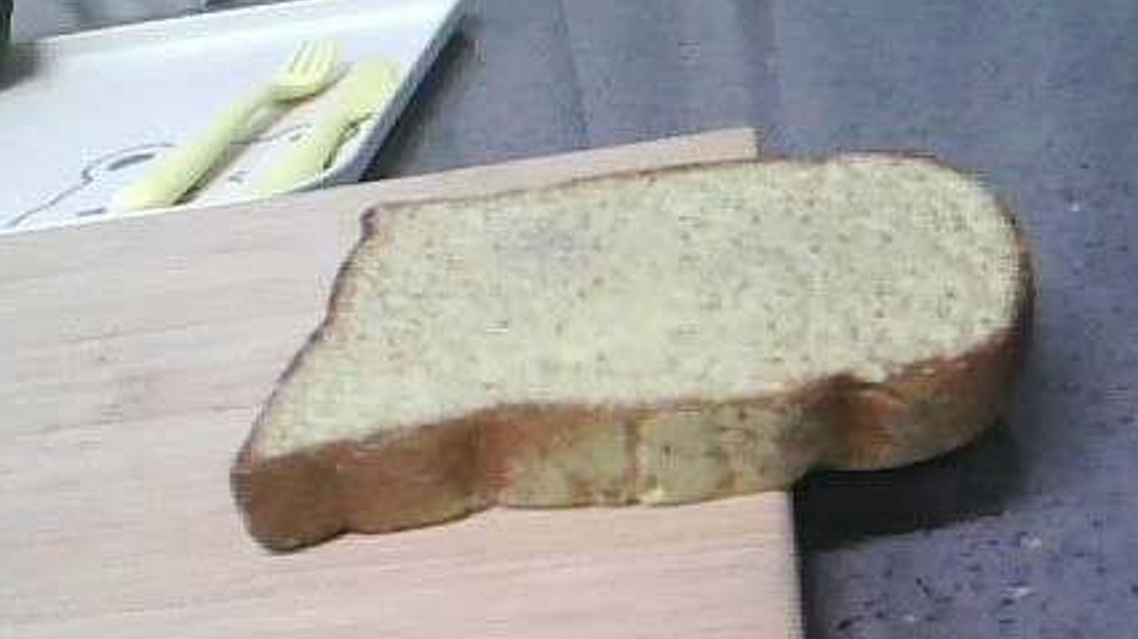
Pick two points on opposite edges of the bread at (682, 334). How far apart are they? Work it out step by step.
True size ≈ 14.0 cm
Endpoints: (282, 381), (1033, 293)
Size in the image = √((1033 − 282)² + (381 − 293)²) = 756 px
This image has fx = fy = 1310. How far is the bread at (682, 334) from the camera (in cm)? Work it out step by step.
Depth = focal length × true size ÷ size in the image = 1310 × 14.0 ÷ 756 = 24.3 cm
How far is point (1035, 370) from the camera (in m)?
0.276
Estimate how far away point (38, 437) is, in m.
0.285
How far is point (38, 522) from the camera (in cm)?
25.6
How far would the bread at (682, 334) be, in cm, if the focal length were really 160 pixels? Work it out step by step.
Depth = focal length × true size ÷ size in the image = 160 × 14.0 ÷ 756 = 3.0 cm
